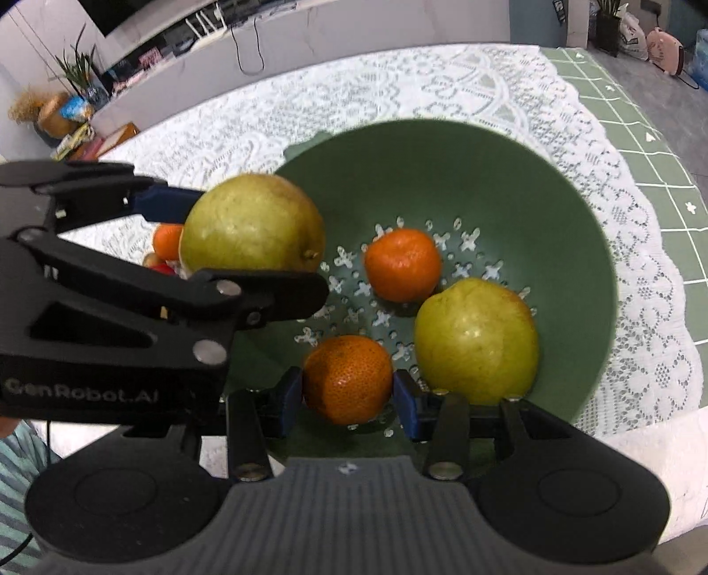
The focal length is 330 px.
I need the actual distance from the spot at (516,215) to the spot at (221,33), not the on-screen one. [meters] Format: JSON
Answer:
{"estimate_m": 1.722}
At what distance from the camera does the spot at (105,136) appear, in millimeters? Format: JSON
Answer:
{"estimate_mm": 1560}
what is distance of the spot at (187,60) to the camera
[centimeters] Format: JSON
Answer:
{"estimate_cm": 119.5}
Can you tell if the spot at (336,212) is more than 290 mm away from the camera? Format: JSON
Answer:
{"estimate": false}
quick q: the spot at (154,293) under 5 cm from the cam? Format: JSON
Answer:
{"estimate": false}
